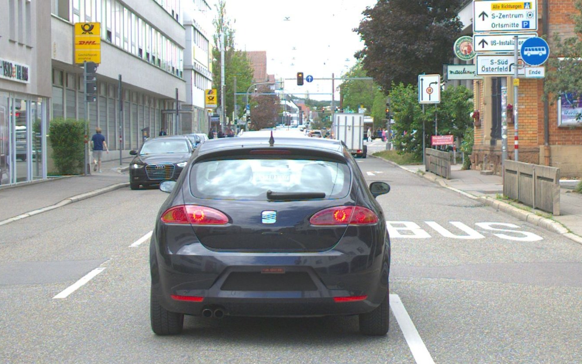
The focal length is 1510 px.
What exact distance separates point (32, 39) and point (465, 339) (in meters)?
32.2

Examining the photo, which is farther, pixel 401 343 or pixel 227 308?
pixel 401 343

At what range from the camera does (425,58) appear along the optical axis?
69.5 meters

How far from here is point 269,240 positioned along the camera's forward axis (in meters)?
10.1

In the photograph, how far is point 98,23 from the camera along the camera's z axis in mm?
59858

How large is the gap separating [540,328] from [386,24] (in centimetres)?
6129

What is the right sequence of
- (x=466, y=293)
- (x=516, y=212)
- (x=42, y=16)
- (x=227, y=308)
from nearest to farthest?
(x=227, y=308), (x=466, y=293), (x=516, y=212), (x=42, y=16)

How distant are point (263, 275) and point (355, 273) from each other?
62 centimetres

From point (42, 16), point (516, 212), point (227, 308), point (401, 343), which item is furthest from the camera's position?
point (42, 16)

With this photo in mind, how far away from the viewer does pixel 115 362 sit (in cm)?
985

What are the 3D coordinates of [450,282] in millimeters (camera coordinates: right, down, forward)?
(1603, 1001, 15172)

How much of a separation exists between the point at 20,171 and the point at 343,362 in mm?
31423

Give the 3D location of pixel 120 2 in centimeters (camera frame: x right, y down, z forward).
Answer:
(-803, -842, 7149)

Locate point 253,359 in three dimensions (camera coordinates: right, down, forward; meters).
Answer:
(-0.25, 1.16, 9.94)

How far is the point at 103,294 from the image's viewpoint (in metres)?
14.0

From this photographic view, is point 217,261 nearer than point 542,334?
Yes

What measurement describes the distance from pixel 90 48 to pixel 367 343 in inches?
1983

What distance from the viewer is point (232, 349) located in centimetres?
1026

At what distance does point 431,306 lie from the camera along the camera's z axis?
1308 cm

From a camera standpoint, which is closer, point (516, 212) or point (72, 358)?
point (72, 358)

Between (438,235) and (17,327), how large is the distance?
35.3 ft

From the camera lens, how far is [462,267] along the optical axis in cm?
1680

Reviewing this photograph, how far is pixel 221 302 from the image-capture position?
10.1m
